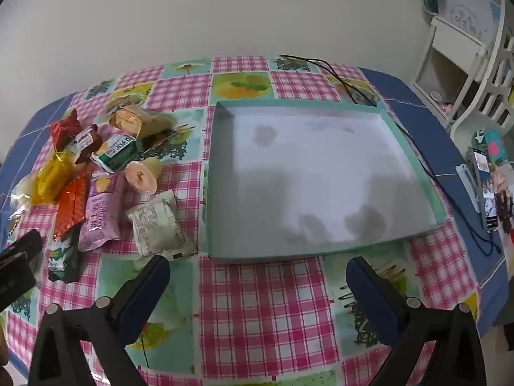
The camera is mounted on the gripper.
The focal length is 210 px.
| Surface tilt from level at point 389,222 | 5° |
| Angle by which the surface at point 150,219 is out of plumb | 87° |
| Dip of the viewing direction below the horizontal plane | 52° |
